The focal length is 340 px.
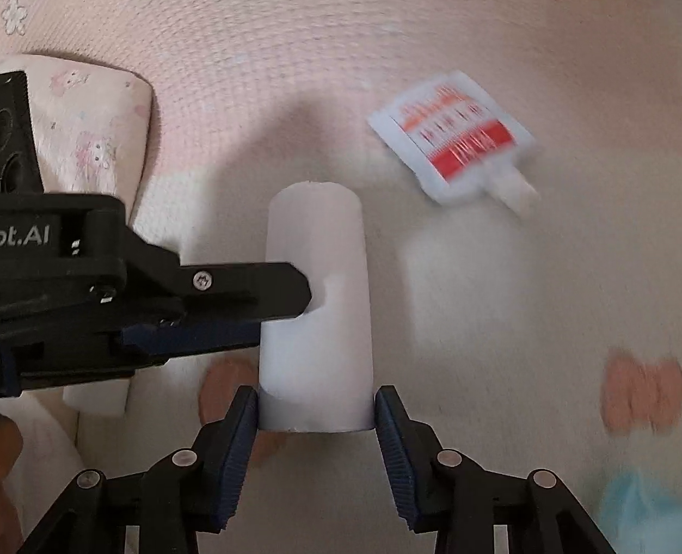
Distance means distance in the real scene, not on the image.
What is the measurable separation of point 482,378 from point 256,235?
0.438 feet

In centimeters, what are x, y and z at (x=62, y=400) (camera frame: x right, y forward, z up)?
(-19.7, 16.8, -8.5)

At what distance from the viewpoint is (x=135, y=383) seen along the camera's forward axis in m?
0.165

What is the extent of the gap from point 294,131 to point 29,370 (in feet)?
0.645

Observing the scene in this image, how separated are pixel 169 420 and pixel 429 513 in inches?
5.61

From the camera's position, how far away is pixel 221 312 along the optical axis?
0.330ft

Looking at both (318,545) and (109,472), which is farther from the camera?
(109,472)

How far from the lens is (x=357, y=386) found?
0.112 metres

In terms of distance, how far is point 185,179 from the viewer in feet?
0.742

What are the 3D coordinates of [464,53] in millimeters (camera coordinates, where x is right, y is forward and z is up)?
(80, 168, 141)

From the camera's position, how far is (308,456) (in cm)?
12.4

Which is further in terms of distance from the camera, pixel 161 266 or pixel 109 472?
pixel 109 472

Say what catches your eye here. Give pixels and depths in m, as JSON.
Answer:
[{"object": "white sachet", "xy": [452, 137], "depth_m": 0.157}, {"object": "white tube", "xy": [314, 309], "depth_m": 0.118}]

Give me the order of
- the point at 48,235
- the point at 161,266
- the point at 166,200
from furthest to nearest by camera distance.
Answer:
1. the point at 166,200
2. the point at 161,266
3. the point at 48,235

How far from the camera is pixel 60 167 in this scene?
0.199 m

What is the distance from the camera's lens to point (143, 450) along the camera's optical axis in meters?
0.144

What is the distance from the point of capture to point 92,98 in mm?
207

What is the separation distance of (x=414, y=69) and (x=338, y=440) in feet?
0.681
